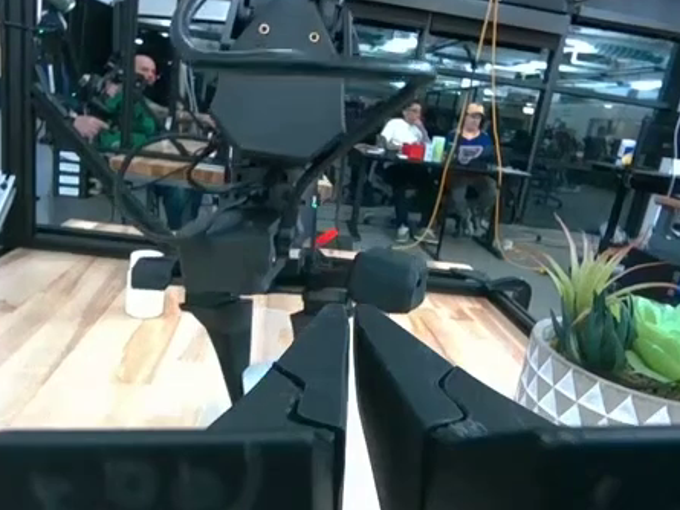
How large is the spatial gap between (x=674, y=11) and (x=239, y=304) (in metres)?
4.901

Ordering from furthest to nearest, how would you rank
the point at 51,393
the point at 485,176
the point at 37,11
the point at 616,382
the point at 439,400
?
the point at 485,176 → the point at 37,11 → the point at 51,393 → the point at 616,382 → the point at 439,400

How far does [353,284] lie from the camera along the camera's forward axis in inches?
11.27

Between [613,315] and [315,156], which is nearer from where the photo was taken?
[315,156]

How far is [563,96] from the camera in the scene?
402.2 cm

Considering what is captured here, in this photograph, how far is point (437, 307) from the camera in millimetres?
724

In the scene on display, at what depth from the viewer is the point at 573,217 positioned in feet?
13.578

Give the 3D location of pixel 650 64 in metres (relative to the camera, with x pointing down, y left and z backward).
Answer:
(-1.507, -2.450, -4.012)

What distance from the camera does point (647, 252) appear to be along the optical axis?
3.214 metres

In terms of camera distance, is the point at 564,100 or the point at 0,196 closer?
the point at 0,196

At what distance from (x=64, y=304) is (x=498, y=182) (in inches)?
132.90

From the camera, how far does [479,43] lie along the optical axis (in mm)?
3743

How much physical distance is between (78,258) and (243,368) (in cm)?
49.2

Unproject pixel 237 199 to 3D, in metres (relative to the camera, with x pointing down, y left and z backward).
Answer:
(-0.030, 0.056, -0.269)

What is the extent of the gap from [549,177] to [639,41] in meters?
1.251

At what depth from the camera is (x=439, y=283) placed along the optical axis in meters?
0.797

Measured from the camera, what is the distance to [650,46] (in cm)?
398.6

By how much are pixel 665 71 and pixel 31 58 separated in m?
4.651

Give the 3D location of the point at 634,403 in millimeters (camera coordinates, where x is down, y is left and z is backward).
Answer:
(84, -165, -287)

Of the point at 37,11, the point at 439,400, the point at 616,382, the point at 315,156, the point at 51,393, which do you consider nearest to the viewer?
the point at 439,400

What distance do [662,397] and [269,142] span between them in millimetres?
255

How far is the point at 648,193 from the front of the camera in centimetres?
326.4

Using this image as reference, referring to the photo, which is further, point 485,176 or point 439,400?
point 485,176
